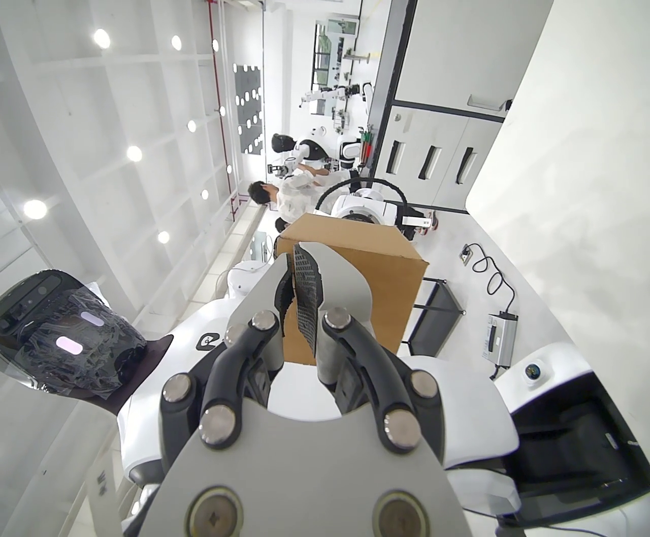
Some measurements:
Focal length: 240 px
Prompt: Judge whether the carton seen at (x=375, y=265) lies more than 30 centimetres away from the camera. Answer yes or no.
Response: No.

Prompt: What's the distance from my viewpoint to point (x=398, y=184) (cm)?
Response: Estimated at 99.4 centimetres.

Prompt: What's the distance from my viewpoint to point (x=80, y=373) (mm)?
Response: 352 millimetres, roughly.

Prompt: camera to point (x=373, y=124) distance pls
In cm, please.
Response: Around 103.1 centimetres.

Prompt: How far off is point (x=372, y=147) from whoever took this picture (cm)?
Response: It's about 97.9 centimetres away.

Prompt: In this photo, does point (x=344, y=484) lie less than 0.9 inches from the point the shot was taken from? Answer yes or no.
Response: No.

